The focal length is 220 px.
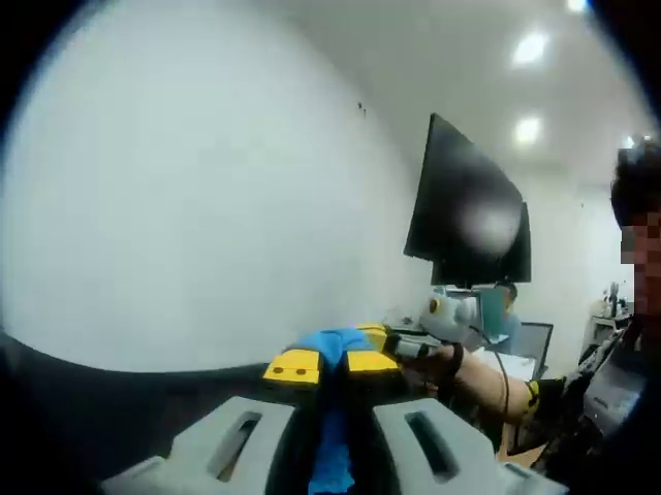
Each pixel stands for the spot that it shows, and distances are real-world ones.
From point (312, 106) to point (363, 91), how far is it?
0.713m

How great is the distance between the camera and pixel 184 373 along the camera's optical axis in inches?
17.48

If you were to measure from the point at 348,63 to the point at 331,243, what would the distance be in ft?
4.126

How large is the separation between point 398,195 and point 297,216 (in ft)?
3.912

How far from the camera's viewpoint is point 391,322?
1.701 m

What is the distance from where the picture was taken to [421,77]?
109.4 cm

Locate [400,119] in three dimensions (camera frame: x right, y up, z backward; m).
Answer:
(0.562, 1.100, -1.578)

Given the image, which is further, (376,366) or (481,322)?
(481,322)

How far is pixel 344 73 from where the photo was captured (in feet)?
3.892

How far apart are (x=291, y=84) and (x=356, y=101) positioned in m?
0.658

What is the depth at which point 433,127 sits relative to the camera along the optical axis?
433 millimetres

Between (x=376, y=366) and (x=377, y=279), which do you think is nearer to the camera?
(x=376, y=366)

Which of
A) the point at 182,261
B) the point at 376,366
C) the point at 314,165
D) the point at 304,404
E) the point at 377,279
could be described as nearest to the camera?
the point at 304,404

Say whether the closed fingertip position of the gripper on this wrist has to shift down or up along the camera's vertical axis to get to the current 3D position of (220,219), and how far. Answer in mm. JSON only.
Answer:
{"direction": "up", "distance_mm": 139}

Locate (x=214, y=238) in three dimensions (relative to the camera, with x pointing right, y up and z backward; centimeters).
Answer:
(-36.6, 2.7, -59.3)

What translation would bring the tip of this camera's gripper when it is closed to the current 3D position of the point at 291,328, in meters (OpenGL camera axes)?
(-0.175, -0.285, -0.726)

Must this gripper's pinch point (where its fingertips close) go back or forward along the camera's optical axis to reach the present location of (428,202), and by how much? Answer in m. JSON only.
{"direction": "forward", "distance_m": 0.340}

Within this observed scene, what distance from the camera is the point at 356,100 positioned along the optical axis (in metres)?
1.302

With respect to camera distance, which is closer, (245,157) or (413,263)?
(245,157)

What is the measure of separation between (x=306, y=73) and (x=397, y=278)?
1.617m

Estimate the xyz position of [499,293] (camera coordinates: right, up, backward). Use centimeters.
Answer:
(69.8, -19.5, -71.7)

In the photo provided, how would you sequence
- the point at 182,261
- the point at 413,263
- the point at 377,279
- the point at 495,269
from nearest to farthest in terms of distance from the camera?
the point at 182,261
the point at 495,269
the point at 377,279
the point at 413,263

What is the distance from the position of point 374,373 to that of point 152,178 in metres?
0.653

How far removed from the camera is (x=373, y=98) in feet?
4.627

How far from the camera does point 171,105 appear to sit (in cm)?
41.3

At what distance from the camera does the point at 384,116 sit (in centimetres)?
157.8

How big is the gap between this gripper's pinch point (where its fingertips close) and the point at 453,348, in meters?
0.260
